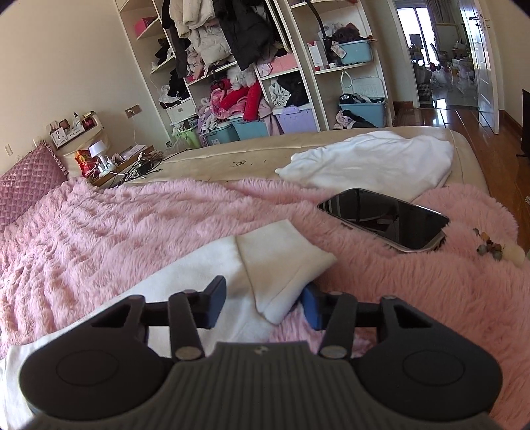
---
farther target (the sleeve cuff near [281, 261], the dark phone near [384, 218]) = The dark phone
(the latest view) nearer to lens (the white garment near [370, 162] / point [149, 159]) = The white garment near [370, 162]
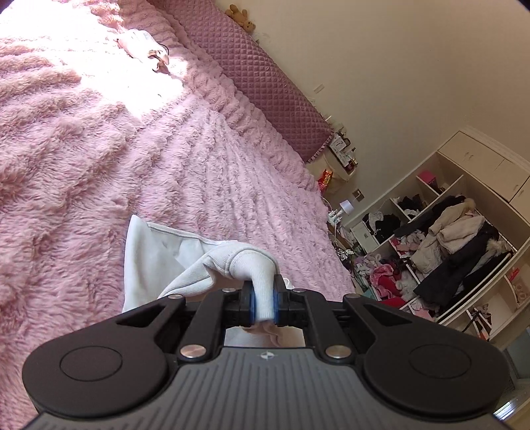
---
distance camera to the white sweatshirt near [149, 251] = 26.1 centimetres
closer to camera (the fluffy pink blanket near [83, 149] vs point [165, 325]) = Point [165, 325]
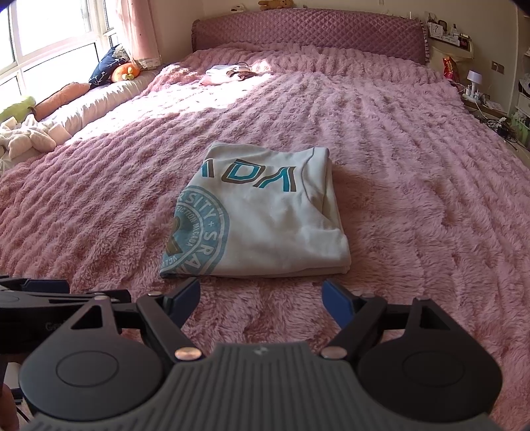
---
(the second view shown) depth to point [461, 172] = 219.2 centimetres
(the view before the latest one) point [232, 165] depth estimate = 84.0 centimetres
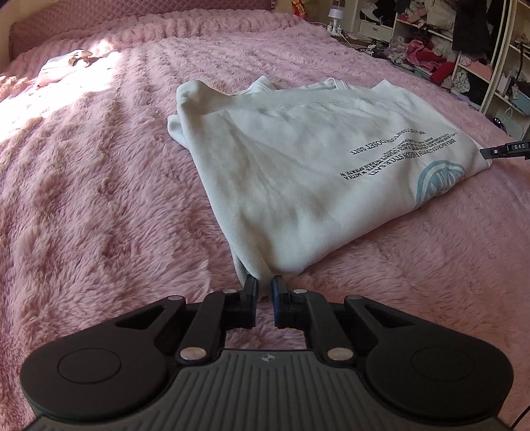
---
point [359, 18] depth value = 205.9 centimetres
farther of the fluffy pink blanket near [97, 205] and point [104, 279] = The fluffy pink blanket near [97, 205]
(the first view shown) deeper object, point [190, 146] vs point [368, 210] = Point [190, 146]
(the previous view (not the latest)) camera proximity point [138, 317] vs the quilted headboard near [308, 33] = Point [138, 317]
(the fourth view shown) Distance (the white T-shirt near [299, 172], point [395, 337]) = 17.2 centimetres
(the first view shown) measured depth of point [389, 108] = 154.2 centimetres
